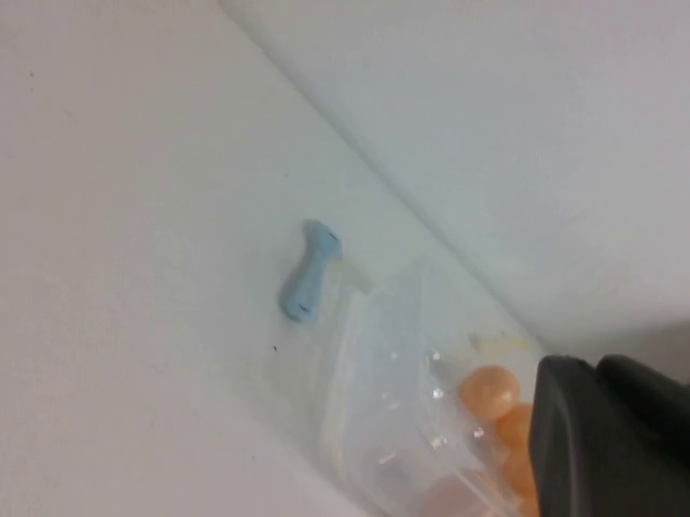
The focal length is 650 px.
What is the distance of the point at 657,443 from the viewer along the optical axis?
0.273 ft

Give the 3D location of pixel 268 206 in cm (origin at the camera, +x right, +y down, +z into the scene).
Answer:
(-6.0, -4.5, 50.3)

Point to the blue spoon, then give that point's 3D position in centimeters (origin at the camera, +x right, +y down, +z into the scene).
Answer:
[307, 274], at (-2.8, 0.7, 46.4)

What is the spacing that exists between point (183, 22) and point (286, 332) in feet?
1.143

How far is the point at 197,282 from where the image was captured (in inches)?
14.52

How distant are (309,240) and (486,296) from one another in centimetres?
38.1

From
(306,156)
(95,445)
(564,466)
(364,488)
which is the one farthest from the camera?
(306,156)

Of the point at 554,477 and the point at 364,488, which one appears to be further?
the point at 364,488

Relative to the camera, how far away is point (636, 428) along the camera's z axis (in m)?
0.087

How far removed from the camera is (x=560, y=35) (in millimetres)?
662

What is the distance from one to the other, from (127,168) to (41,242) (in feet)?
0.333

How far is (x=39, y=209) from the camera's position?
308 millimetres

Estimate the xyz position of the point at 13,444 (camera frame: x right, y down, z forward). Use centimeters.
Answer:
(-11.5, 6.2, 22.8)

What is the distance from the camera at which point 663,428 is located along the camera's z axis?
87 mm

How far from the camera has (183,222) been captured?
1.301 feet

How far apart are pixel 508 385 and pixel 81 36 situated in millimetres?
396

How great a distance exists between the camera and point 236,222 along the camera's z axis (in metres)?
0.446
